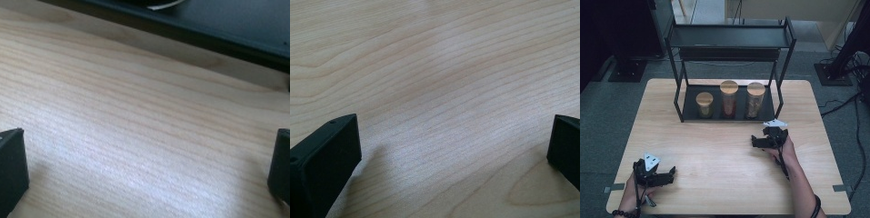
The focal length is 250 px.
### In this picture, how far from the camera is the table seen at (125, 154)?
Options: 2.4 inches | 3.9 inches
3.9 inches

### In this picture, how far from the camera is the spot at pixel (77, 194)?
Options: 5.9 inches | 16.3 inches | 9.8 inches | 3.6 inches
3.6 inches

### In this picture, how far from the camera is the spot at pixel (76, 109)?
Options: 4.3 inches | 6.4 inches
4.3 inches

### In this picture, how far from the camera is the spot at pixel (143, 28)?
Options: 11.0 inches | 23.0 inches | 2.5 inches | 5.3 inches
5.3 inches

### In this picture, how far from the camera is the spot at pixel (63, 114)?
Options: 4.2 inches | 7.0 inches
4.2 inches

